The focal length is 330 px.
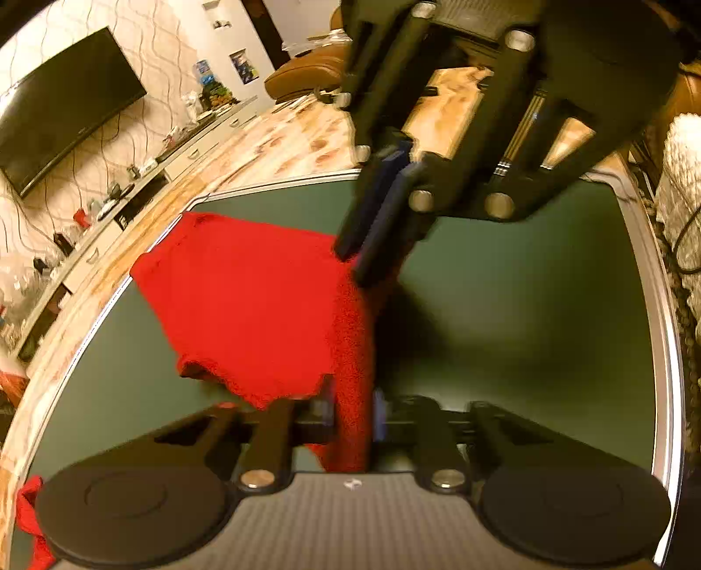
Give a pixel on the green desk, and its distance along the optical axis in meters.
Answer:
[526,316], 0.157 meters

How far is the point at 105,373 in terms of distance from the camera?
0.253 meters

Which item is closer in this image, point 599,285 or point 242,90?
point 599,285

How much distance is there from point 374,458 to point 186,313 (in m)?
0.197

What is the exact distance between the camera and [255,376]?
0.178 meters

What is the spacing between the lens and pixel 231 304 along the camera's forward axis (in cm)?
23.3

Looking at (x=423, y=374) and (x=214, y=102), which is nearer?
(x=423, y=374)

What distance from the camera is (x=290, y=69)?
1323 millimetres

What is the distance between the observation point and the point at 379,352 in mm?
174

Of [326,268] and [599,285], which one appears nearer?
[599,285]

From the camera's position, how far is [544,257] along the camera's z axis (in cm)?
17.7

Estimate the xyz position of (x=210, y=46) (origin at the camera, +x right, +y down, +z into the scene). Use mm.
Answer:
(-1187, -2078, 1867)

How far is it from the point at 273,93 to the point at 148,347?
5.646 ft

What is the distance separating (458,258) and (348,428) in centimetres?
13.0

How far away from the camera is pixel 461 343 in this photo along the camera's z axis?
16.1 centimetres

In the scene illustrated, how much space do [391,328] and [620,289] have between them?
0.142 meters

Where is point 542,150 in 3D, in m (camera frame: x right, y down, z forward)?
(0.053, -0.042, 0.074)

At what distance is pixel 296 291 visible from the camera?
0.720 feet
